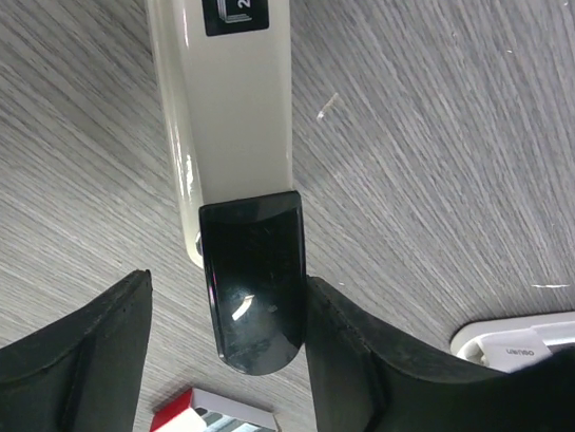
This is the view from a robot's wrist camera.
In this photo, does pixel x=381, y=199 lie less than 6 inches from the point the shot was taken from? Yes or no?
No
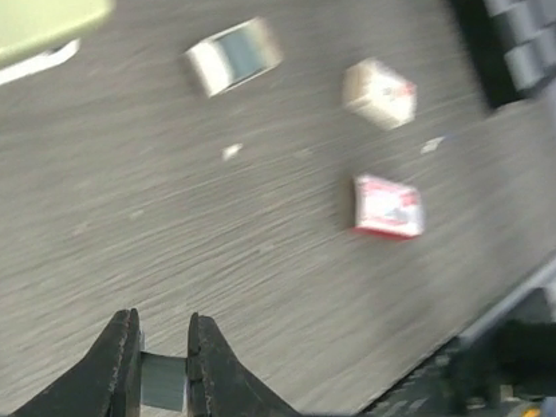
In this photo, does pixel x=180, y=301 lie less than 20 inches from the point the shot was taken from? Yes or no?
Yes
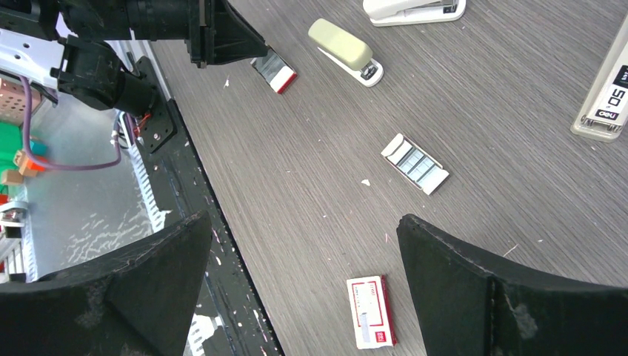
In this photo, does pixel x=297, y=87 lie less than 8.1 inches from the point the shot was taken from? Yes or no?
No
